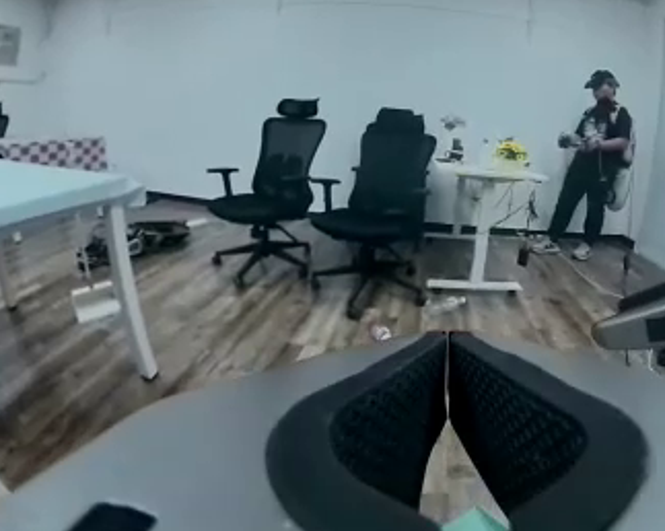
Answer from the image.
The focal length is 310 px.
Tell me the distance between the camera and the surface at (365,256). Give it in m. Round it. Use a full sentence.
The range from the camera to the surface at (365,256) is 1.8 meters.
What is the direct line distance between the surface at (443,225) and the surface at (435,5)? Give it in m. Round it. Use a full sentence.
Measured in 3D, the distance from the surface at (443,225) to the surface at (435,5) is 2.1 meters.
Distance of the surface at (398,87) from the lens? Give it in m. Round it. Use a full sentence.
In this image, the depth of the surface at (398,87) is roughly 2.4 meters.
depth of the surface at (435,5)
Give it in m. Round it. Use a full sentence.
The surface at (435,5) appears at a camera distance of 2.0 meters.
Am I right that the surface at (206,213) is closer to the camera than the surface at (443,225), or not? (yes/no)
no
distance from camera to the surface at (429,274)? Give it in m. Round it. Use a full sentence.
The distance from the camera to the surface at (429,274) comes out to 2.0 meters.
I want to know how far the surface at (200,178) is from the camera. Give it in m. Round it. Use a full sentence.
The range from the camera to the surface at (200,178) is 3.4 meters.
